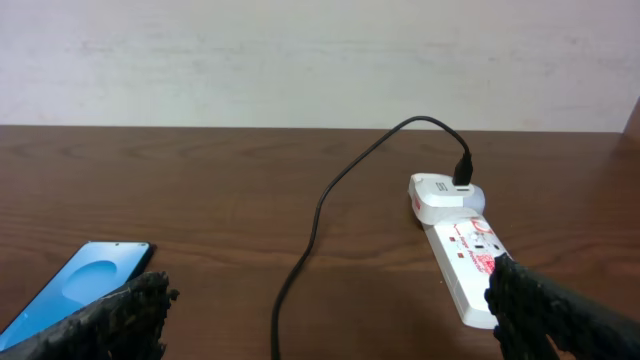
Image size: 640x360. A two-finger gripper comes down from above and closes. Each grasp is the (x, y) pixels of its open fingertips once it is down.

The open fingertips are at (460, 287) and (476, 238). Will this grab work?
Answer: No

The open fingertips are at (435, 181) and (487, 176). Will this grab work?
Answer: Yes

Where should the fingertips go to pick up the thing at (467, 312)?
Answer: [[450, 166], [488, 204]]

